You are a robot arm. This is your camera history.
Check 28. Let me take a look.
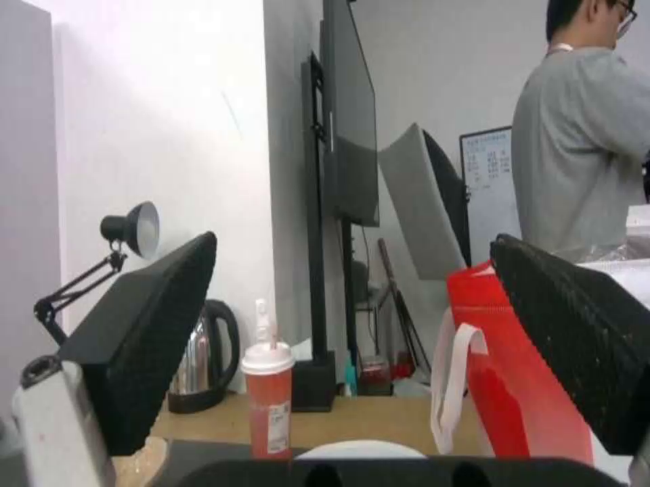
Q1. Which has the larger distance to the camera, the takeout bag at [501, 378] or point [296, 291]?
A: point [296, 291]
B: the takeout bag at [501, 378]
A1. A

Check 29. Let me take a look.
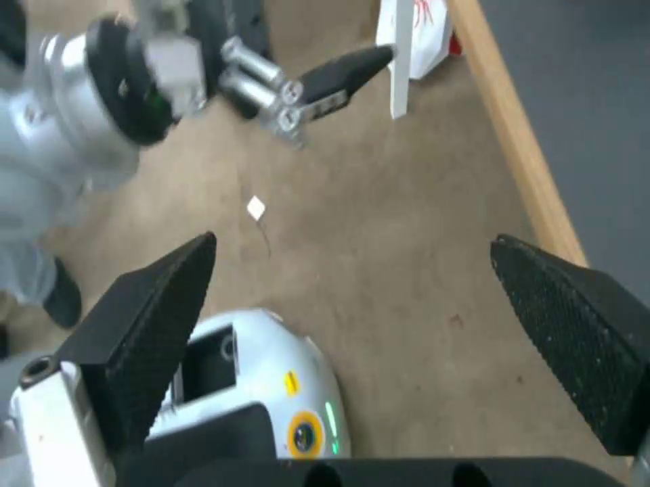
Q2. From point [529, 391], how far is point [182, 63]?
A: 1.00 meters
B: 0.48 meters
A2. A

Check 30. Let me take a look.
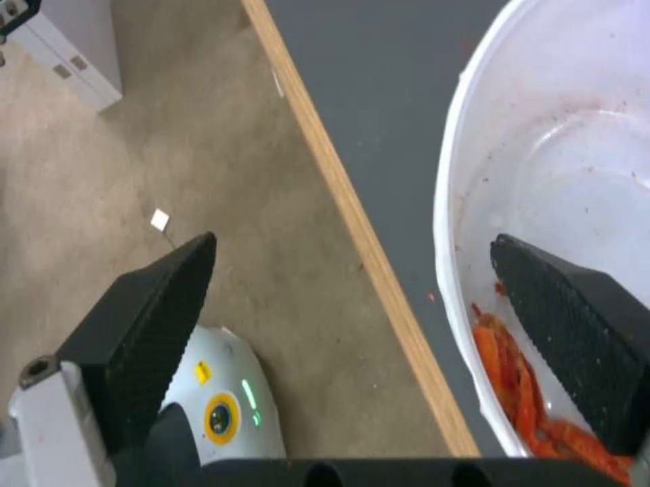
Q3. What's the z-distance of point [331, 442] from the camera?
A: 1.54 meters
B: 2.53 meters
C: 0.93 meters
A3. C

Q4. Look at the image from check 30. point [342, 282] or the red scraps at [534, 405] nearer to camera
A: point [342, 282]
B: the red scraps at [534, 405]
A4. B

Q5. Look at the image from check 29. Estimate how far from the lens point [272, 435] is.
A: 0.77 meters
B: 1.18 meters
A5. A

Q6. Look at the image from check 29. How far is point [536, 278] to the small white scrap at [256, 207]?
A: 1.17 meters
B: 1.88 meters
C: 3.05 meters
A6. A

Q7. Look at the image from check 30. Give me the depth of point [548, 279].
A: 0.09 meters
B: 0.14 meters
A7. A

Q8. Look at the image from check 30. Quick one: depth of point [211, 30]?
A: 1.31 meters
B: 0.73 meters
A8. A

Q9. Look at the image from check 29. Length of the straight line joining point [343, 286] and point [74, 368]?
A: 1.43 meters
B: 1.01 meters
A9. B

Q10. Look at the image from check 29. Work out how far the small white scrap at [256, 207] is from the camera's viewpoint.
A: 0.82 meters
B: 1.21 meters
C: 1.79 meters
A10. B

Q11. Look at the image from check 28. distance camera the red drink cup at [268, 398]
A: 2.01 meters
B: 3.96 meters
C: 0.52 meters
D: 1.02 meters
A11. C

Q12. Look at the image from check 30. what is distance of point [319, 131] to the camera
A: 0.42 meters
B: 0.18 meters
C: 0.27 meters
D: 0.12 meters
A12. C

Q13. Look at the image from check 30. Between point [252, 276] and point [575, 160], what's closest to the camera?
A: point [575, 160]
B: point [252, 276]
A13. A

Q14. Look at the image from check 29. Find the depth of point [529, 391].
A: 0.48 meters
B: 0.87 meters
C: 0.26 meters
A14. B

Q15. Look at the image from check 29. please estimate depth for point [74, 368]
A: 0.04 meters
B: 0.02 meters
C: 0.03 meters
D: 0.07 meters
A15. D

